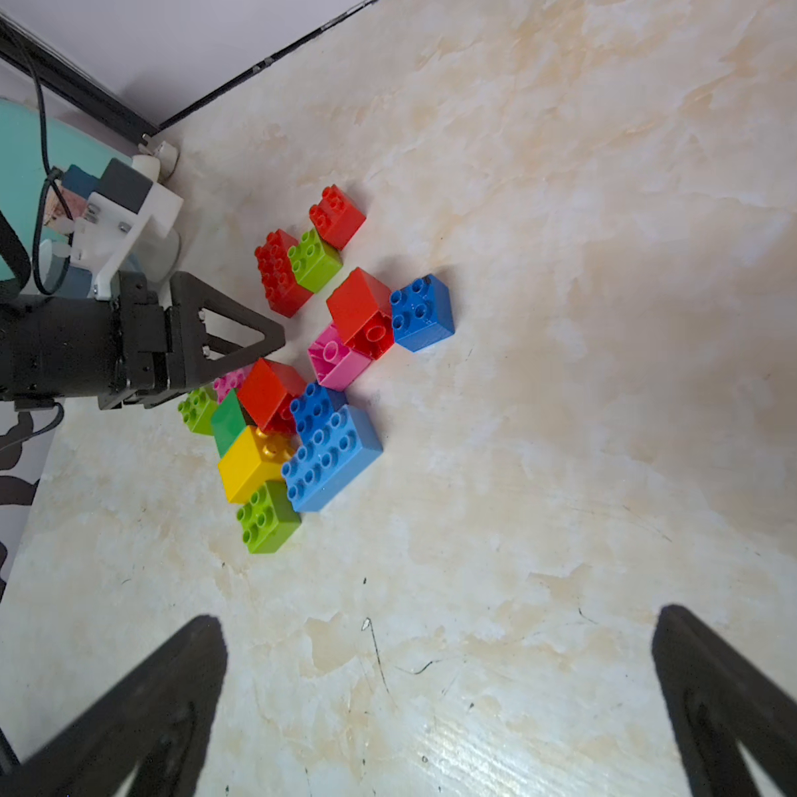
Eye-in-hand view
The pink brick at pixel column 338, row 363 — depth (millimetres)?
about 286 mm
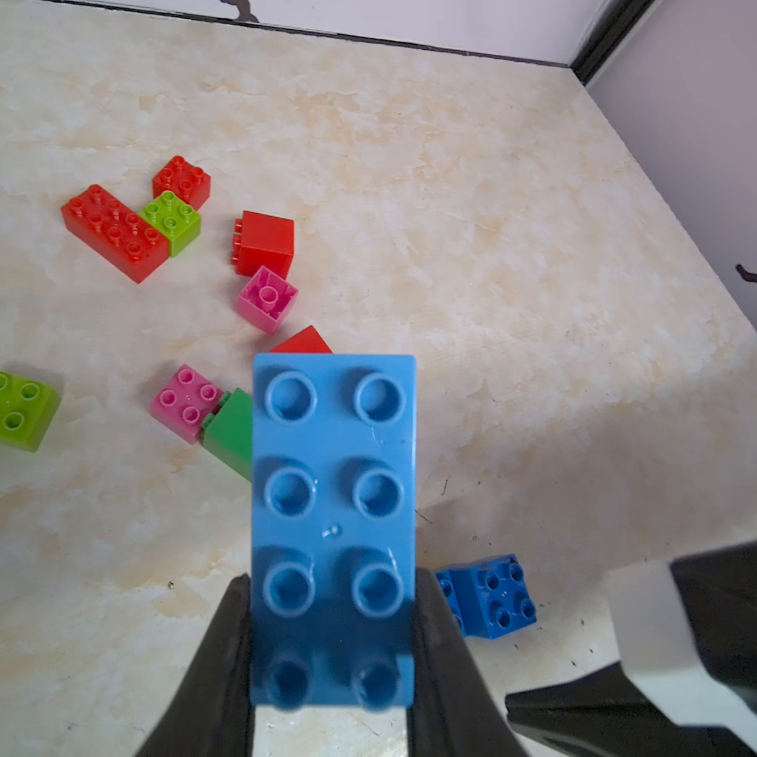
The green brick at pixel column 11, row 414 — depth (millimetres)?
about 220 mm
